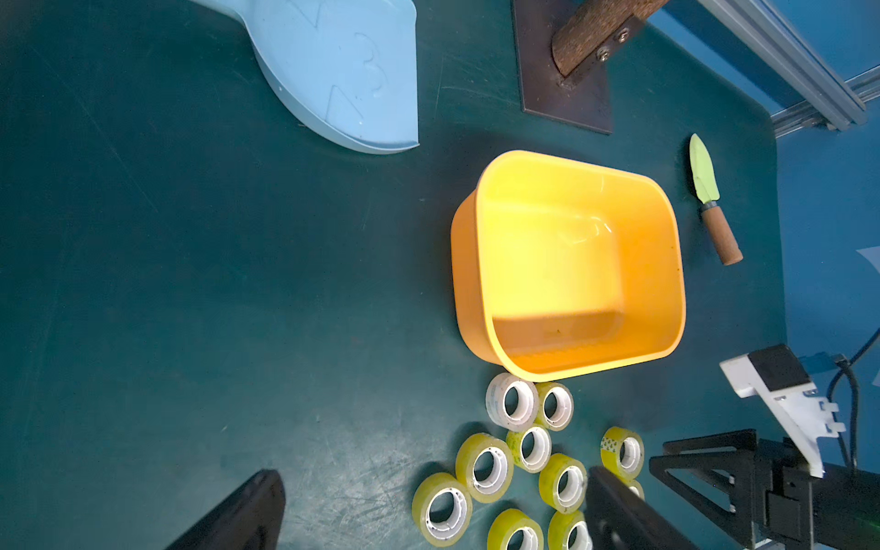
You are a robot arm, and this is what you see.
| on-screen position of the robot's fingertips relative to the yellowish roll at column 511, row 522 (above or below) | Above |
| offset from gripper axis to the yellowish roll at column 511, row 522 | Right by 6.6 cm and down by 19.4 cm |
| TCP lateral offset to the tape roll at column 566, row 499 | Right by 12.4 cm |
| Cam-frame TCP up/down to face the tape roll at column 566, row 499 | Down |
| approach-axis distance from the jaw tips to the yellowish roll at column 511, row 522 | 9.0 cm |
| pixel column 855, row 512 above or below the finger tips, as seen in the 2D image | Below |
